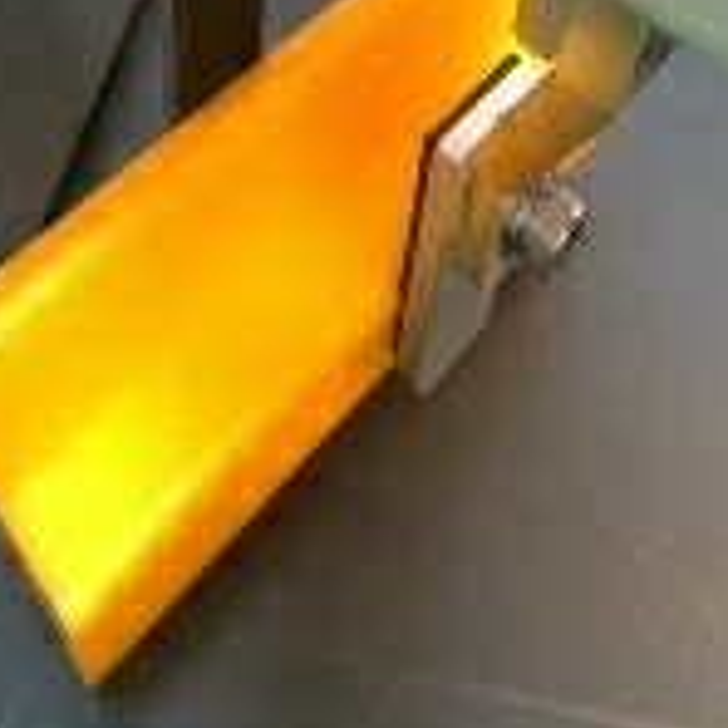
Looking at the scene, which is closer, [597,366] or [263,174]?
[263,174]

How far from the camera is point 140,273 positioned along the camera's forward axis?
116 millimetres

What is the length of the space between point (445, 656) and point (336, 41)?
0.283 ft

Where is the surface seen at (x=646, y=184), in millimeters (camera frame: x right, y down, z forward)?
(72, -35, 209)

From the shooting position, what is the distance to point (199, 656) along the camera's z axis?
141mm

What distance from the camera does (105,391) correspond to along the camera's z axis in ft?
0.366

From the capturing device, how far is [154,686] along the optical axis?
0.452 feet

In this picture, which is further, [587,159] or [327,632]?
[587,159]

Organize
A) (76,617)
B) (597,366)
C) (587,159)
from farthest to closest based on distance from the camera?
(587,159)
(597,366)
(76,617)

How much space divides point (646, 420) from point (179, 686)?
0.348 ft

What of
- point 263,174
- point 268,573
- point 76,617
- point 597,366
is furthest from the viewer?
point 597,366

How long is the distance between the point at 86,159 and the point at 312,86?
0.094m

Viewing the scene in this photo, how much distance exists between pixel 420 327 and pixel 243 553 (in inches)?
2.03

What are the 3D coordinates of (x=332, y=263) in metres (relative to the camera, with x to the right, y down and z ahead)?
(-0.006, -0.013, 0.132)

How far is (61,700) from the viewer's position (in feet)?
0.442

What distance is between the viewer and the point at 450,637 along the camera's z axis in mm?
147

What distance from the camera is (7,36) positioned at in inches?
7.29

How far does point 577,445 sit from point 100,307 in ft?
0.339

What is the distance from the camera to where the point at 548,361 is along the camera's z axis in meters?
0.180

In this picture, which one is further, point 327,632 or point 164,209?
point 327,632

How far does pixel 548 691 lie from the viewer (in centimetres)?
14.3

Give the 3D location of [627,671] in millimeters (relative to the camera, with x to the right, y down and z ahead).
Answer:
(47, 42, 146)
